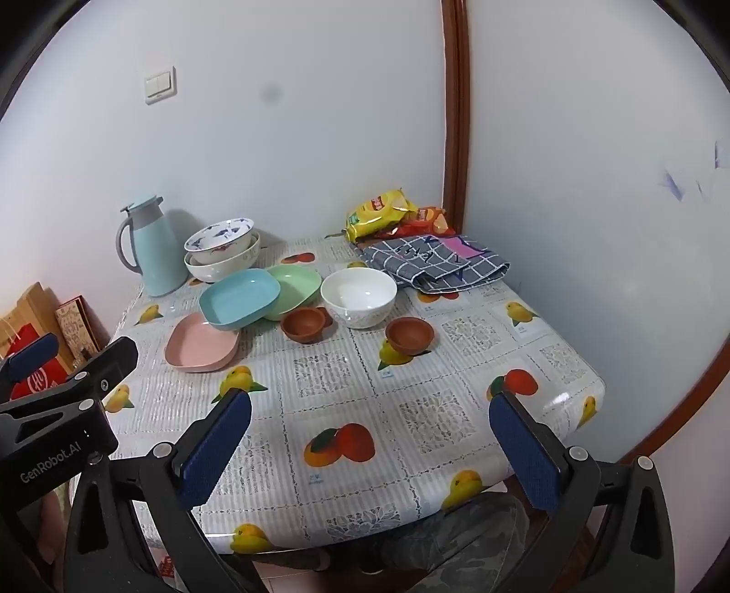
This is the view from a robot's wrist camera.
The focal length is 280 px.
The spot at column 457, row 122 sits 65.5 cm from the camera.
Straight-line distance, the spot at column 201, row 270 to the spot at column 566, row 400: 70.6 cm.
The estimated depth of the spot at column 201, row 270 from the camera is 51.6 cm.
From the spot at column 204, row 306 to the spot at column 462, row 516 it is 55.9 cm.
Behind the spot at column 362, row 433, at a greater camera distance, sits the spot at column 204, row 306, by 11.7 cm.
